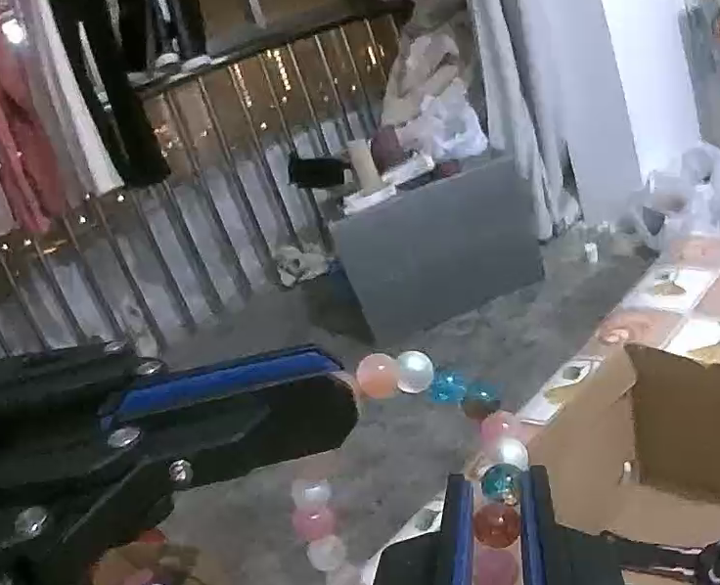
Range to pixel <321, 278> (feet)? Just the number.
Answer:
8.1
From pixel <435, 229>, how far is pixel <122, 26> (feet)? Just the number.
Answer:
4.5
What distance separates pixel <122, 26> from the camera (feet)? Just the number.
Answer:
6.2
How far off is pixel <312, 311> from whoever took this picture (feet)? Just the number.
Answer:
7.3
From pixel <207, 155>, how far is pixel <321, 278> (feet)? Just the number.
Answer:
2.4
